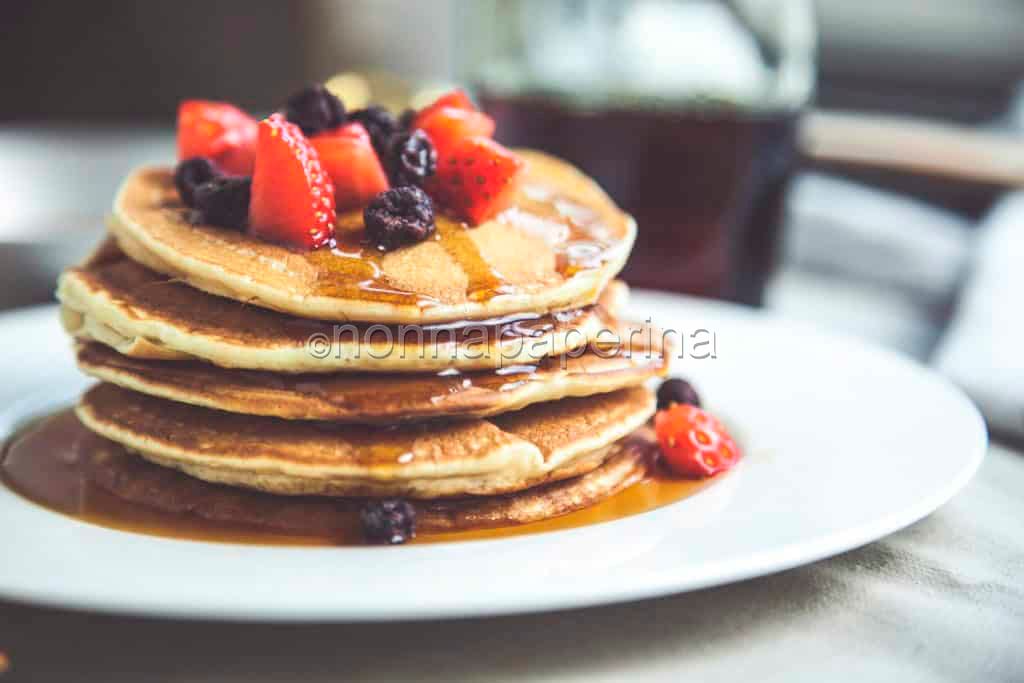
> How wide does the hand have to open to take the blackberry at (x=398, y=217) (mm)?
14
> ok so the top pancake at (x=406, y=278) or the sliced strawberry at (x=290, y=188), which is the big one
top pancake
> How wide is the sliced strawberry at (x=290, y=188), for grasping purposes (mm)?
16
